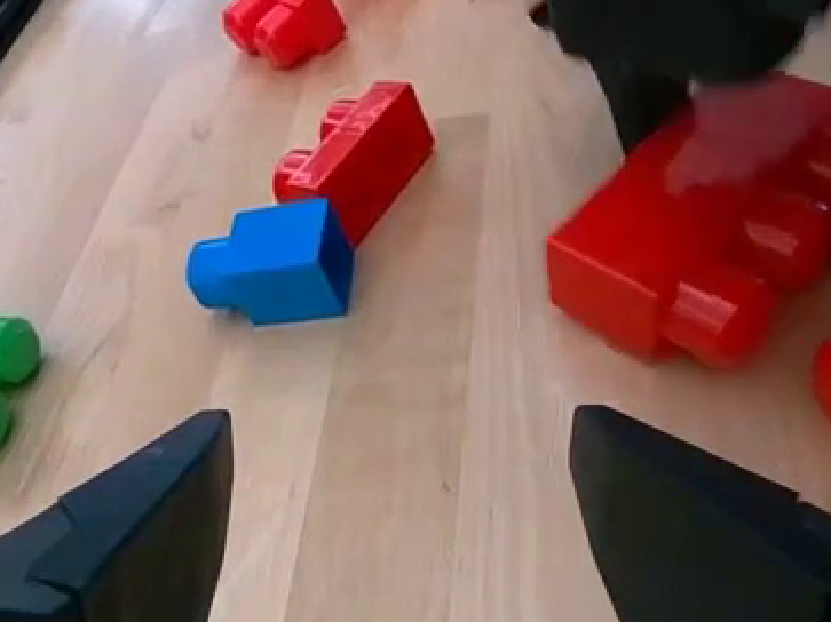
Question: What is the depth gap between the gripper fingertips and the long red block @ (285, 21), along the approach direction only? Roughly is fine.
Answer: 30 cm

Question: Does the direction the gripper faces take it within 2.1 cm of the blue block @ (268, 273)? Reply YES or NO.
Answer: NO

Question: Work out how much the end effector should move sideways and vertically to point at the long red block @ (285, 21). Roughly is fine.
Answer: 4 cm left and 7 cm up

Question: remaining fingertip advance to the blue block @ (268, 273)? Roughly is fine.
Answer: 15 cm

